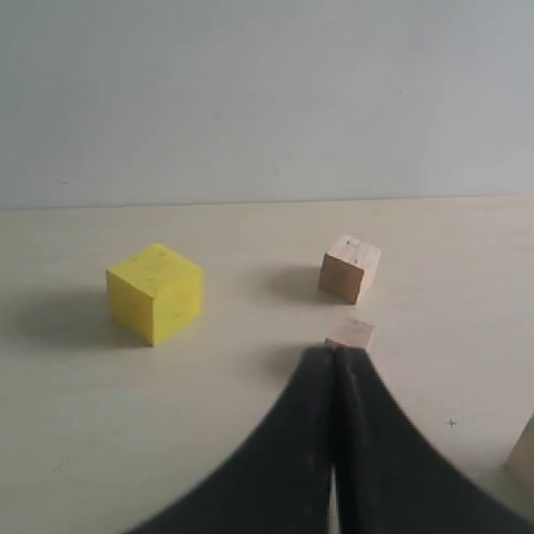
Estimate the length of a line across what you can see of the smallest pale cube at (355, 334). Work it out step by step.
True span ≈ 3.7 cm
Edge pixels: (331, 331), (371, 336)
Apparent span = √((371 - 331)² + (336 - 331)²) = 40 px
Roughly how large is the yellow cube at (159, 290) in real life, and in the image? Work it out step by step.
True span ≈ 9.1 cm
Edge pixels: (113, 316), (200, 268)
Apparent span = √((200 - 113)² + (316 - 268)²) = 99 px
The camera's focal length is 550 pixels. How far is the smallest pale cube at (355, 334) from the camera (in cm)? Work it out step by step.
Distance = focal length · true span / apparent span = 550 · 3.7 / 40 = 50.9 cm
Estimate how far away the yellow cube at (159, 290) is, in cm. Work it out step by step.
Distance = focal length · true span / apparent span = 550 · 9.1 / 99 = 50.6 cm
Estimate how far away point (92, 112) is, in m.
0.600
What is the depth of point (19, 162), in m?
0.610
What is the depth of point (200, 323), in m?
0.539
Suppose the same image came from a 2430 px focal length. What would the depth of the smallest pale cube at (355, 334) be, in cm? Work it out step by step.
Distance = focal length · true span / apparent span = 2430 · 3.7 / 40 = 224.8 cm
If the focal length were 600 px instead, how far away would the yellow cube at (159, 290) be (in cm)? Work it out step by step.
Distance = focal length · true span / apparent span = 600 · 9.1 / 99 = 55.2 cm
